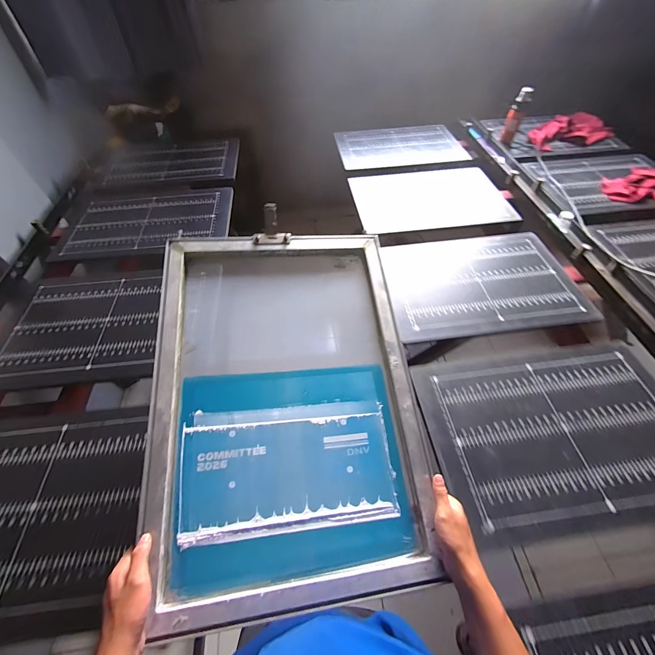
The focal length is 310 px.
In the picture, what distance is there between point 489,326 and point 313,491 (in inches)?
27.23

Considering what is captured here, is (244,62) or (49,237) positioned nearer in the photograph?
(49,237)

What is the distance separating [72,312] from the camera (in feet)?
3.163

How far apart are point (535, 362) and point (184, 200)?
1.419 metres

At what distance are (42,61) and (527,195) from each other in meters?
2.336

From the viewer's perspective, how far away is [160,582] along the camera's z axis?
44.5 centimetres

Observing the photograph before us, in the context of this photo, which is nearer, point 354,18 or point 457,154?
point 457,154

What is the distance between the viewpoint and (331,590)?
0.454 meters

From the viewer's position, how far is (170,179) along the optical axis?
153.2 cm

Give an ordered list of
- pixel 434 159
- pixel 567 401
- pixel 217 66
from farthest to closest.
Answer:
pixel 217 66 → pixel 434 159 → pixel 567 401

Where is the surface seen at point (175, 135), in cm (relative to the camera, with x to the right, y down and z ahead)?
(-89.8, -113.1, 185.6)

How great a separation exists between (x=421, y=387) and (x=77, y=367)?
0.920 meters

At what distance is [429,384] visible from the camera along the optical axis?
2.617ft

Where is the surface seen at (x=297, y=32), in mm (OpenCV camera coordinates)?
(-183, -1787, 1913)

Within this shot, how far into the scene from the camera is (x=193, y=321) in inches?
36.10

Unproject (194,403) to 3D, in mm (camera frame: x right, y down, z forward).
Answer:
(-242, 139, 569)

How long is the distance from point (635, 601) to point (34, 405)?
1513 mm

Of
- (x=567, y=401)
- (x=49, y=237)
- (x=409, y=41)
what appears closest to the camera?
(x=567, y=401)

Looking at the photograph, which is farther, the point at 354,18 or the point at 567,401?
the point at 354,18

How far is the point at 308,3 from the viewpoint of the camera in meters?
1.802

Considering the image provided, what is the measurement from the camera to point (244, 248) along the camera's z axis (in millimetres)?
693

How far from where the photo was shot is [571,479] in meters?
0.666

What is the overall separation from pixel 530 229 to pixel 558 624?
47.24 inches
